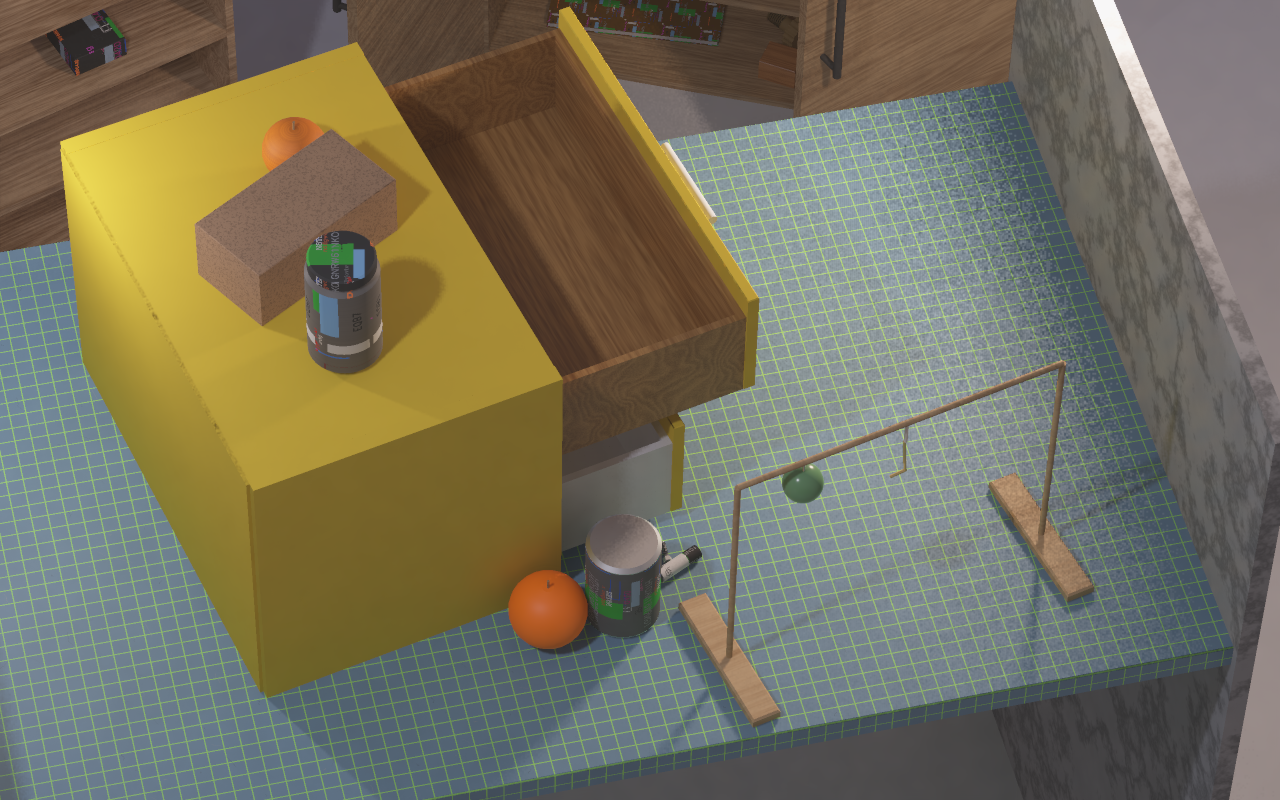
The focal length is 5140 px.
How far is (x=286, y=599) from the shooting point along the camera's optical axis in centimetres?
487.2

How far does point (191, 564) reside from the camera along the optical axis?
507.7 centimetres

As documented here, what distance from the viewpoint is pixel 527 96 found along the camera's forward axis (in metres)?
5.206

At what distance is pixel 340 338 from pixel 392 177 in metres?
0.191

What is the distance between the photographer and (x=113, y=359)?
5.092 m

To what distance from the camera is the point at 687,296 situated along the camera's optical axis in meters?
5.046

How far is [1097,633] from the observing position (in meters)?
5.042

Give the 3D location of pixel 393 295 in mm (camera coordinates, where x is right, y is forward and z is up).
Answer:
(-234, 4877, 99)

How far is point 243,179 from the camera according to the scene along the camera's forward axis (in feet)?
16.297

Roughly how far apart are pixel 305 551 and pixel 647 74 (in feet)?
6.713

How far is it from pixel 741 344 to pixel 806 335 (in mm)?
331

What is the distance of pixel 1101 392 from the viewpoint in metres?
5.237

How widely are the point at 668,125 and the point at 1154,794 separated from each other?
1584mm

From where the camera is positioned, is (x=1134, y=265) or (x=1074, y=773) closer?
(x=1134, y=265)

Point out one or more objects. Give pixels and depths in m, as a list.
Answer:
- jar (343,302): 4.729 m
- can (623,575): 4.946 m

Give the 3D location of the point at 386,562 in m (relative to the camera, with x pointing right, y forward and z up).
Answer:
(-0.242, 4.901, -0.155)

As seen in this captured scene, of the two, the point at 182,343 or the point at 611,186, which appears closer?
the point at 182,343

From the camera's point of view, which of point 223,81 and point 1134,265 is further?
point 223,81
